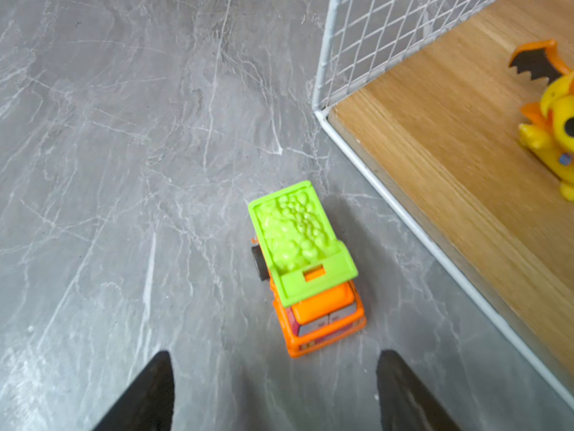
What's the distance from my viewpoint to pixel (425, 207)? Tell me briefly.
Pixel (425, 207) sits about 141 mm away.
distance from camera to pixel (471, 288)? Tell me briefly.
That's 138 mm.
Tell me the distance from the camera to pixel (276, 307). Tell me briefly.
Somewhere near 136 mm.
Guess how far pixel (442, 186) is from the lens. Tell me briefly.
The camera is 144 mm from pixel (442, 186).
